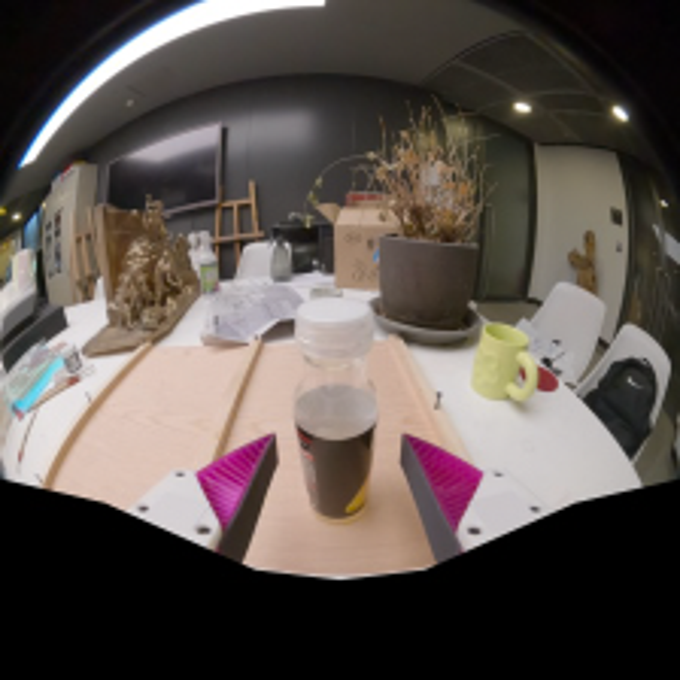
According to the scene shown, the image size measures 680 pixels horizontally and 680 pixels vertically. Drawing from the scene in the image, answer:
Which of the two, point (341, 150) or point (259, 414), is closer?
point (259, 414)

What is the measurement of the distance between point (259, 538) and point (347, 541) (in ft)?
0.255

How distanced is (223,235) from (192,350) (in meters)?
2.222

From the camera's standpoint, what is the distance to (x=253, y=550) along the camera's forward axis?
16.1cm

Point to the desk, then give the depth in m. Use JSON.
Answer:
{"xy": [153, 411], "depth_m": 0.313}

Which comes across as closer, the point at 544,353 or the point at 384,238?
the point at 384,238

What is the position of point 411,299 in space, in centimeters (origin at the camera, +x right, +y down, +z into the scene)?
(13.7, -7.8, 50.6)

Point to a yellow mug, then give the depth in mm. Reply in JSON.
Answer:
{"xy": [505, 362], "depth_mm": 325}

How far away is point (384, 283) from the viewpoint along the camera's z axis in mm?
551

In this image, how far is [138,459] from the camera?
0.226 meters

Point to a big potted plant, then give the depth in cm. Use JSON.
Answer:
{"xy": [429, 229], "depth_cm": 49.1}

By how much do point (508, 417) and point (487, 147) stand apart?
11.845ft

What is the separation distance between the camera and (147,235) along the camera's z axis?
0.628 metres

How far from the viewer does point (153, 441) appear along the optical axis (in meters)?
0.261

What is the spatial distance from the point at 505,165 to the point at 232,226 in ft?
11.381

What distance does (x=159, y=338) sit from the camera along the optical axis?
54.1 centimetres

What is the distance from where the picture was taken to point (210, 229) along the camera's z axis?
220.5cm

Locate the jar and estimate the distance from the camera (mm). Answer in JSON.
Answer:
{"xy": [335, 405], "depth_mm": 143}

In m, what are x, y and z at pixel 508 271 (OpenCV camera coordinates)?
(2.350, -0.942, 3.112)

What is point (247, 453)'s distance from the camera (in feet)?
0.418

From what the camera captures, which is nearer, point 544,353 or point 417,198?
point 417,198
